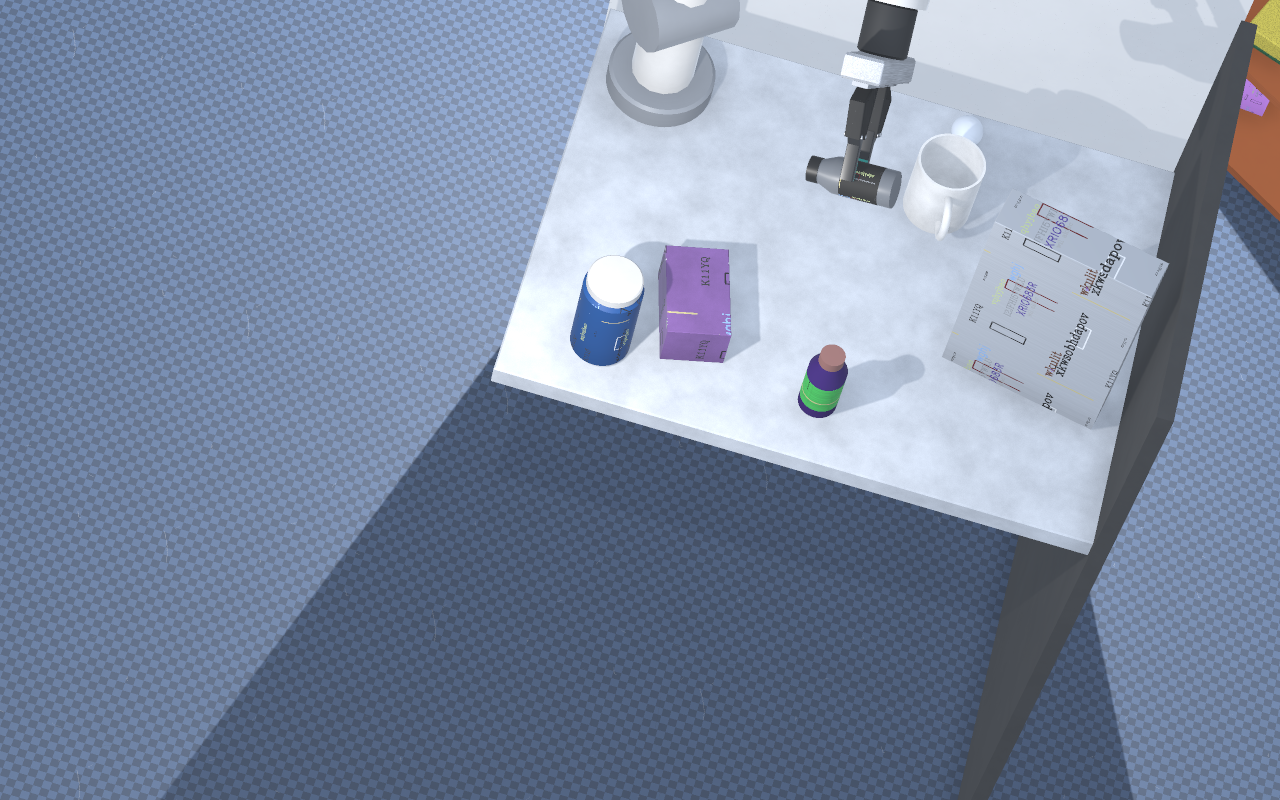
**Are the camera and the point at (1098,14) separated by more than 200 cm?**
Yes

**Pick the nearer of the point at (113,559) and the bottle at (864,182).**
The bottle at (864,182)

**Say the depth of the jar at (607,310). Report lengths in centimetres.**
About 477 cm

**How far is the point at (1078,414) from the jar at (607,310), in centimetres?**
About 59 cm

